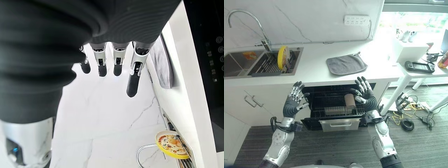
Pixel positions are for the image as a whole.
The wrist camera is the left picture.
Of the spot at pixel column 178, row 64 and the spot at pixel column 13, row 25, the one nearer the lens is the spot at pixel column 13, row 25.
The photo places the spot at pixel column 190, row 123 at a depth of 341mm.
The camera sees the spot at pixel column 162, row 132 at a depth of 617mm.
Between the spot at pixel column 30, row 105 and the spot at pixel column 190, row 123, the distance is 425mm.
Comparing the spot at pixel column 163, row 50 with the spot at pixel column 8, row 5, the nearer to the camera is the spot at pixel column 8, row 5.
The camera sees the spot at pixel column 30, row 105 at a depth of 55mm.
